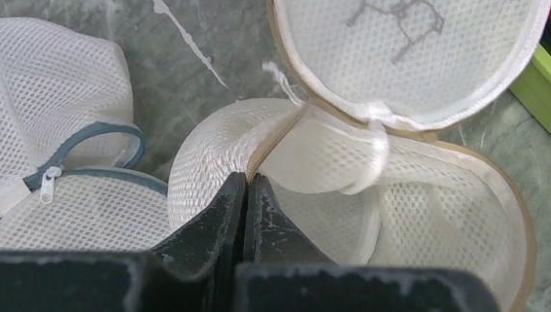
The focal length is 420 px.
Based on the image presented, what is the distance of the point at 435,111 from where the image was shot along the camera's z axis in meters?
0.214

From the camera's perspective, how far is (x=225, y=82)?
0.329m

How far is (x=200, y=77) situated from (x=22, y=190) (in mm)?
148

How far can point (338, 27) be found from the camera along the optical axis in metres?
0.208

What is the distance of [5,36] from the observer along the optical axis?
275 mm

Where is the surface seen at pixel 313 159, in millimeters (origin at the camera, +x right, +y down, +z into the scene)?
(17, 2, 187)

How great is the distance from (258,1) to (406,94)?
0.577 ft

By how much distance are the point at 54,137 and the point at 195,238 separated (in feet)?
0.697

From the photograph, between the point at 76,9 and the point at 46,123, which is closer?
the point at 46,123

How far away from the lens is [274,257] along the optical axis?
0.078 meters

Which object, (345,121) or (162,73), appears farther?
(162,73)

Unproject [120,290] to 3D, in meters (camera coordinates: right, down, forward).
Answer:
(-0.012, 0.010, 0.033)

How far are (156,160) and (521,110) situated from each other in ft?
0.976

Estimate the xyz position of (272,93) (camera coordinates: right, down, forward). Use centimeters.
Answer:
(-0.2, -5.0, 33.1)

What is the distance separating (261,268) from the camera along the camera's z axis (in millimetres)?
34

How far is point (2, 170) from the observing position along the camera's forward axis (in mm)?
277

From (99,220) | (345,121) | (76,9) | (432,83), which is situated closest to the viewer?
(345,121)

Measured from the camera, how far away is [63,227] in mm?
285

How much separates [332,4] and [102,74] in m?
0.159

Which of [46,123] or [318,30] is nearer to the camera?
[318,30]

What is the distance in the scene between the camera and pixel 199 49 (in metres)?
0.329

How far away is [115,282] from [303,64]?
176mm

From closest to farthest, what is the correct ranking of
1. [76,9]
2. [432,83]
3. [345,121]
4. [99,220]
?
[345,121]
[432,83]
[99,220]
[76,9]
